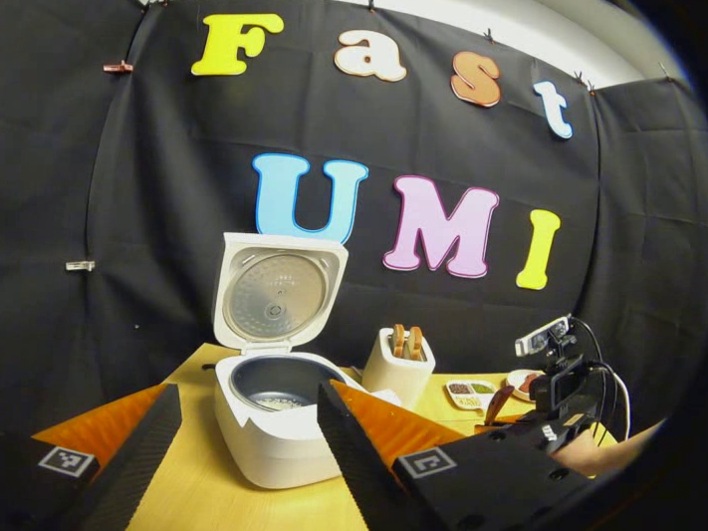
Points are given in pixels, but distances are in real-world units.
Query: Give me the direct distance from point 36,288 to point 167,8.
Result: 1.207 m
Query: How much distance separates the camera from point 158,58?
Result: 0.692 m
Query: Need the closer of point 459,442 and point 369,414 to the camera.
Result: point 459,442
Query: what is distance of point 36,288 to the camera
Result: 0.503 m
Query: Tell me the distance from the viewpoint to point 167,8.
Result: 0.650 m
